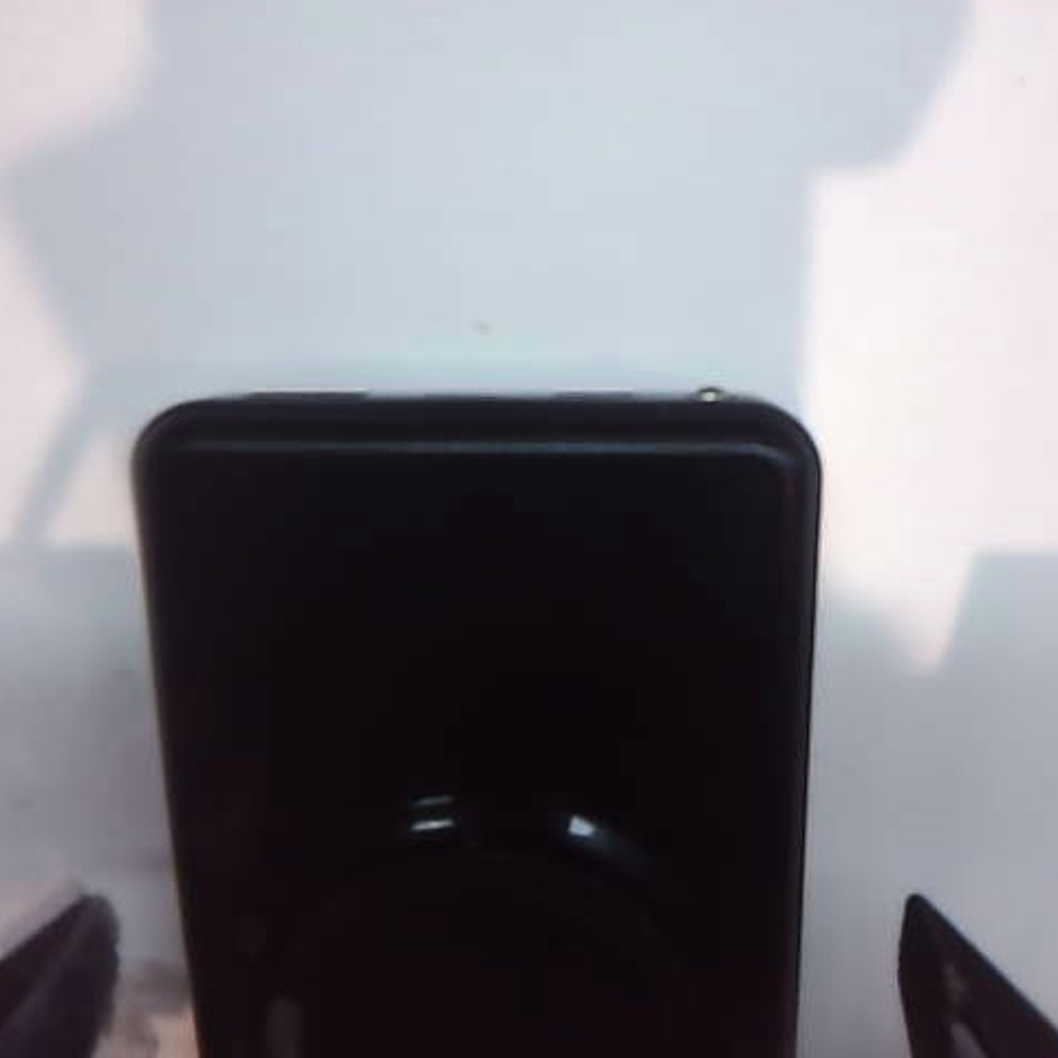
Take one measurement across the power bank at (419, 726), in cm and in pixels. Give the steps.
Real span ≈ 6.9 cm
Endpoints: (159, 726), (807, 726)
Apparent span = 807 - 159 = 648 px
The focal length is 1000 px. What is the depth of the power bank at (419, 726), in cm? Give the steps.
Distance = focal length × real span / apparent span = 1000 × 6.9 / 648 = 10.6 cm
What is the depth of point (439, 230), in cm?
11.0
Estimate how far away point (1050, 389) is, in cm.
11.4
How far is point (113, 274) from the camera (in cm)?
11.1
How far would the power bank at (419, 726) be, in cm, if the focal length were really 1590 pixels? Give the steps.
Distance = focal length × real span / apparent span = 1590 × 6.9 / 648 = 16.9 cm
